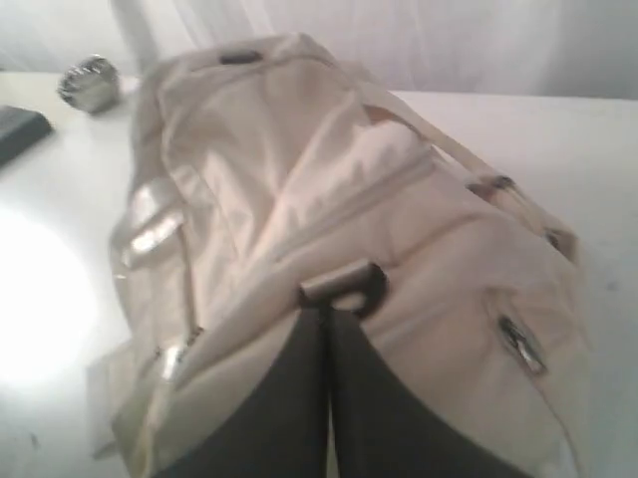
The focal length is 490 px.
- In this picture, the bag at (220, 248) is left of the gripper or right?
- left
- How far must you still advance to be level with the bag in inches?
- 10.6 in
